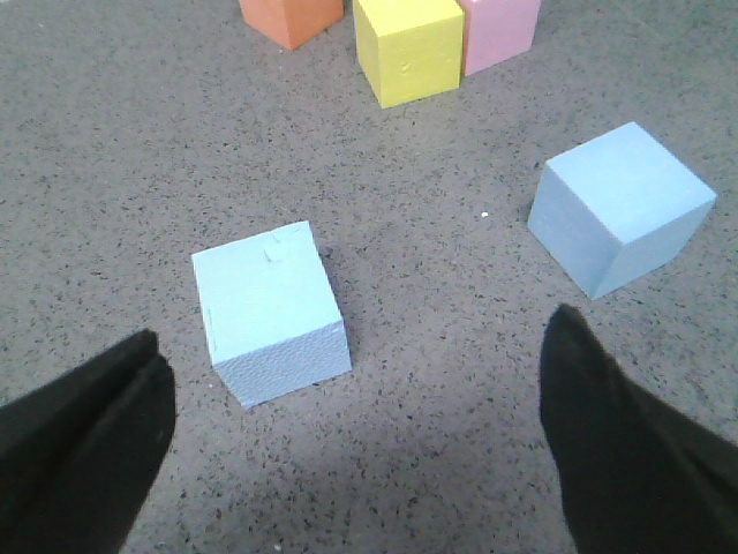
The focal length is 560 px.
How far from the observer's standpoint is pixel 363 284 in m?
0.329

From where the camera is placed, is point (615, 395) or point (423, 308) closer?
point (615, 395)

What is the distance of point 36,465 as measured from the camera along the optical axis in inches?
2.57

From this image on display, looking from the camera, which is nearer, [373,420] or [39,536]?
[39,536]

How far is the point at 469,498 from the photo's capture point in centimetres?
26.3

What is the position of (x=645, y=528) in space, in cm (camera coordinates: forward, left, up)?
(7.5, -3.6, -3.6)

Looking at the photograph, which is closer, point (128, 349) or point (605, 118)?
point (128, 349)

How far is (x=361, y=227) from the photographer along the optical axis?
1.152 ft

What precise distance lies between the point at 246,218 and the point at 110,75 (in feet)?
0.630

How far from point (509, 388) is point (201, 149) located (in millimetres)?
259

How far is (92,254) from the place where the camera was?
353 mm

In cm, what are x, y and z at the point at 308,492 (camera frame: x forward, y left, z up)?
(26.9, 2.9, -11.4)

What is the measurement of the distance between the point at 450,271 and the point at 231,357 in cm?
14.1

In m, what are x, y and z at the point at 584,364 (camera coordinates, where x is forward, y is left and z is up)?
(0.092, -0.035, -0.018)

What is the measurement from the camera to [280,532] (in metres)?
0.261

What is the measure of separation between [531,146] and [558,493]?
0.218 m

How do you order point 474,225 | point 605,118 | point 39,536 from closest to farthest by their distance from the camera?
point 39,536 → point 474,225 → point 605,118

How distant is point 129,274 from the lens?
343mm

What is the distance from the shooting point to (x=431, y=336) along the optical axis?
30.9 centimetres

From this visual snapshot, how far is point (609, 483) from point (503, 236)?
0.266 meters

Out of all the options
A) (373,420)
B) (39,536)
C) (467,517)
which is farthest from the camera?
(373,420)

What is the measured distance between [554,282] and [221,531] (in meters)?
0.214

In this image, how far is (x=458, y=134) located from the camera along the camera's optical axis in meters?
0.390
